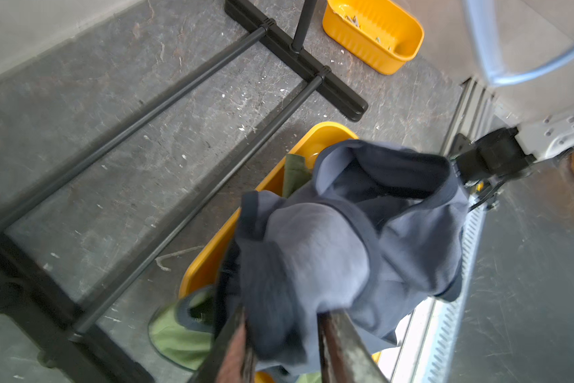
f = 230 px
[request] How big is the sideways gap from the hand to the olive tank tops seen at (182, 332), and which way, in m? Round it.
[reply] 0.11 m to the left
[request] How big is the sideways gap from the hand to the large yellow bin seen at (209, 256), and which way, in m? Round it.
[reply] 0.10 m to the left
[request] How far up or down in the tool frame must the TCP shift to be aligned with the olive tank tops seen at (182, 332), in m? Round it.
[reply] 0.15 m down
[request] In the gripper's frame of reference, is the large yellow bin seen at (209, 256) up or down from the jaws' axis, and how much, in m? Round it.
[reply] 0.13 m down
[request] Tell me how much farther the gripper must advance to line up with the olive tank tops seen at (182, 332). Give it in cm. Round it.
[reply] 7 cm
